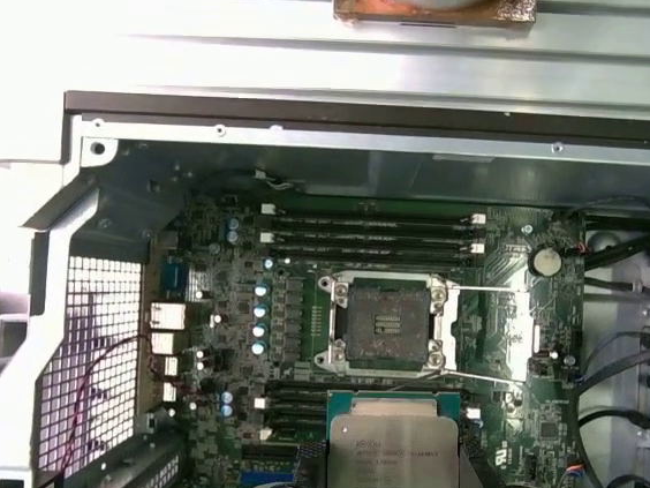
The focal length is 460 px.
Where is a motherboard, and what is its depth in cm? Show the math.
Position in the image: (315, 297)
Edge pixels: (182, 349), (580, 339)
Size in pixels = sqrt((580 - 182)^2 + (349 - 339)^2) = 398 px
True size ≈ 28.8 cm
Distance from the camera = focal length * true size / size in pixels = 460 * 28.8 / 398 = 33.3 cm
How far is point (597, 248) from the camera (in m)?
0.355
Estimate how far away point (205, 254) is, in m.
0.334
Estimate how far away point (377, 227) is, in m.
0.334
